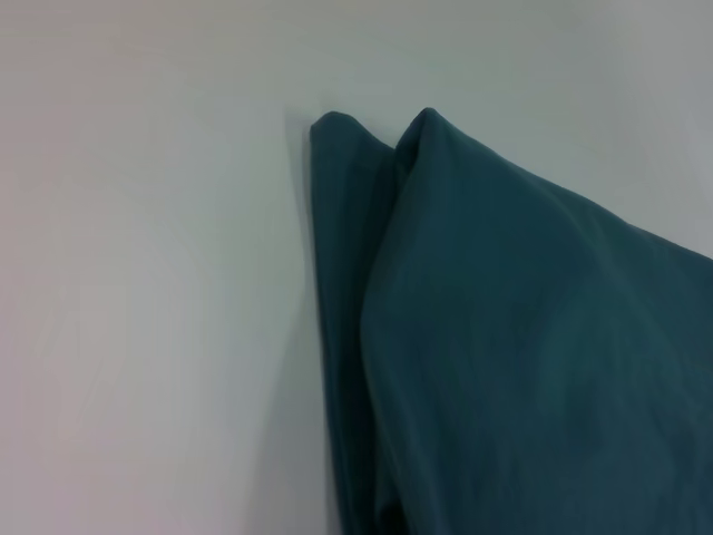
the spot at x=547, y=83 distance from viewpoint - 19.0 in
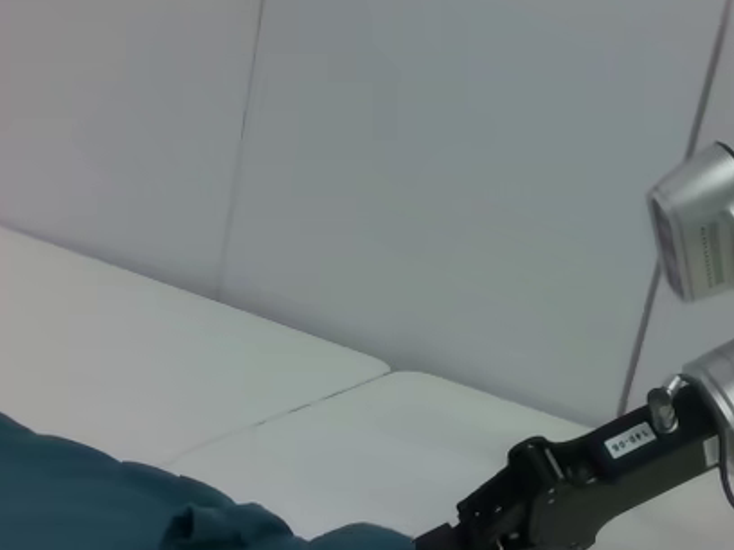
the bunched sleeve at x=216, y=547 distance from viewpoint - 20.1 in
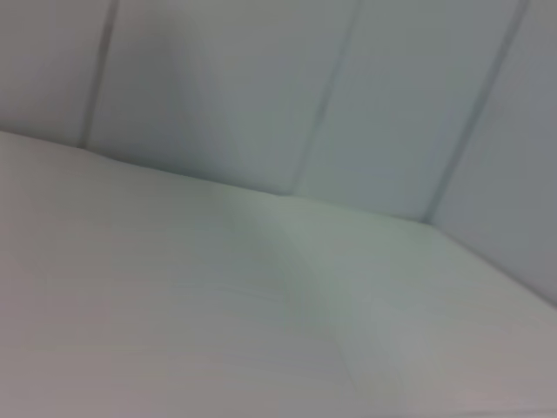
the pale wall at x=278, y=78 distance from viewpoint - 36.7 in
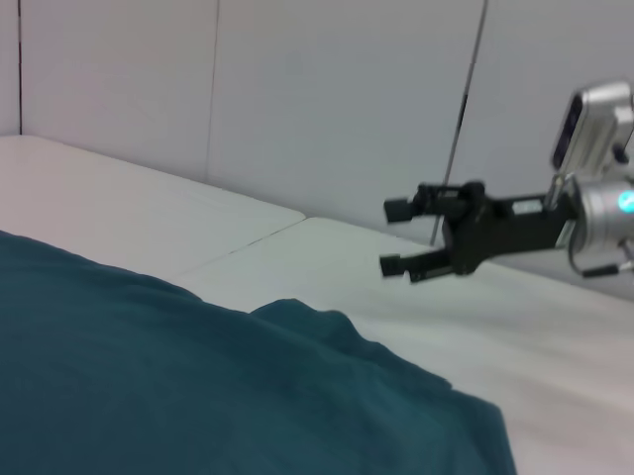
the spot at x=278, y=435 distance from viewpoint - 15.5 in
